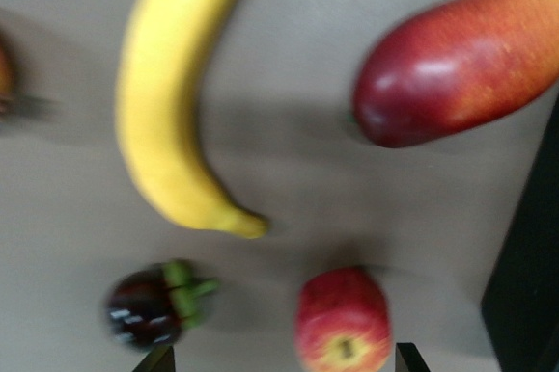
**Question:** Sideways adjustment for the apple at x=343, y=326?
**Answer:** right: 3.0 centimetres

**Question:** Sideways move to line up with the banana at x=167, y=111, please.
**Answer:** left: 7.0 centimetres

**Question:** Does the hand have to go higher or lower in its camera image to point at the banana at x=167, y=111?
**Answer:** up

**Question:** How far is the dark mangosteen at x=144, y=303 from my fingertips?
**Answer:** 13.9 centimetres

**Question:** How far off is the banana at x=167, y=111 from whoever took this picture?
**Answer:** 20.9 centimetres

